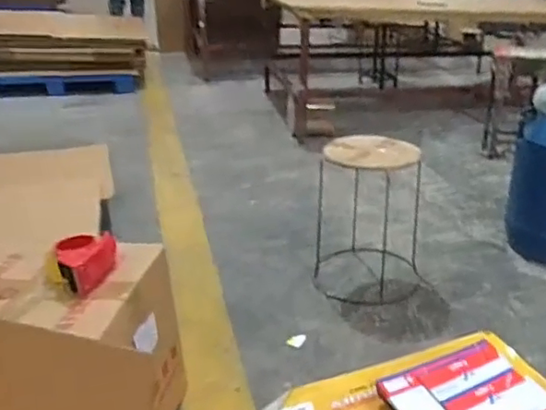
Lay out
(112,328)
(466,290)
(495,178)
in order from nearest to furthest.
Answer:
(112,328) → (466,290) → (495,178)

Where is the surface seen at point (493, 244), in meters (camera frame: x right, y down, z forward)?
(0.816, 0.145, 2.025)

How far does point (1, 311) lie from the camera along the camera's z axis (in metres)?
1.130

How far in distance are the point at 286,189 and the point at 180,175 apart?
592 millimetres

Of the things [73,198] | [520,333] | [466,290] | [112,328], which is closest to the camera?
[112,328]

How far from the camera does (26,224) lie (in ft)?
7.208

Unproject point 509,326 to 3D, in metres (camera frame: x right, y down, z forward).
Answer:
(0.681, 0.349, 1.567)

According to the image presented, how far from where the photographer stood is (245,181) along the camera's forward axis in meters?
2.613

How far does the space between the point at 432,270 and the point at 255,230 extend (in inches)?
25.02

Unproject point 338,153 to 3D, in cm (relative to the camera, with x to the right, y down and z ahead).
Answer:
(19.8, -14.9, 169.2)

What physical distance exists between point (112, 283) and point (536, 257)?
143.8 centimetres

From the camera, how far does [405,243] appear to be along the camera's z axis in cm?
200.7

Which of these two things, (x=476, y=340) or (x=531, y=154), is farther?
(x=531, y=154)

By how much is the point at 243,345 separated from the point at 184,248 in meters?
0.630

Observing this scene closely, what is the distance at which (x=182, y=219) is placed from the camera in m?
2.365

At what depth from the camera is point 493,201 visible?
2.444 meters

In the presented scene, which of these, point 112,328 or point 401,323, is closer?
point 112,328

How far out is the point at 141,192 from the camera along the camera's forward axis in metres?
2.446

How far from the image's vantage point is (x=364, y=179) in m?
2.325

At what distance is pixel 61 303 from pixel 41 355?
0.327 meters

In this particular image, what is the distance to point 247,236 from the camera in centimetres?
205.0

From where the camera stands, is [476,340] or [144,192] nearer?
[476,340]

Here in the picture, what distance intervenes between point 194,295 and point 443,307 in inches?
29.99
